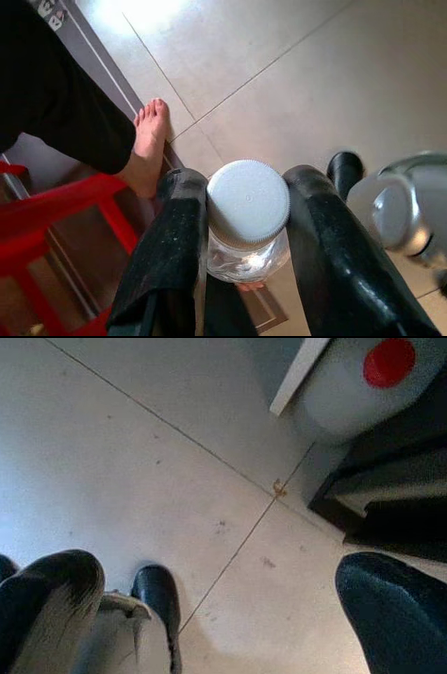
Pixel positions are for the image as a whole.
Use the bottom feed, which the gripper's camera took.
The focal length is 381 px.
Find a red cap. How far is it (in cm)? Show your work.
Location: (388, 360)
Opposite edges: (374, 347), (405, 378)
Apparent size = sqrt((405 - 374)**2 + (378 - 347)**2) = 44 px
True size ~ 4.6 cm
Distance from the camera = focal length * true size / apparent size = 381 * 4.6 / 44 = 39.8 cm
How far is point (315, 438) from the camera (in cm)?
58.8
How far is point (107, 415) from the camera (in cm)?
62.0
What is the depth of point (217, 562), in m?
0.626
